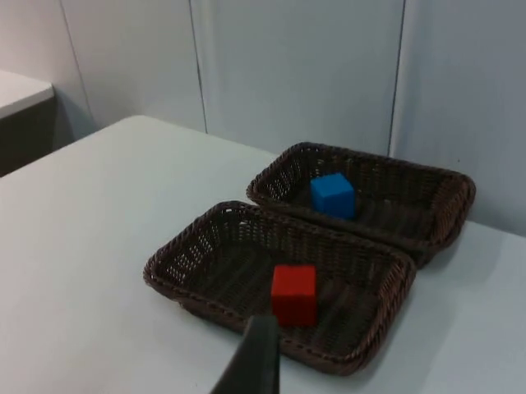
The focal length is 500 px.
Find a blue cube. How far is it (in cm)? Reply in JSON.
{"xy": [331, 190], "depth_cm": 71.1}
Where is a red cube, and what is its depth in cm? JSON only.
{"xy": [292, 297], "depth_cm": 55.3}
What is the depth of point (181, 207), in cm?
82.6
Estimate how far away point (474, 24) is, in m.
0.642
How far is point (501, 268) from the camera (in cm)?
66.3
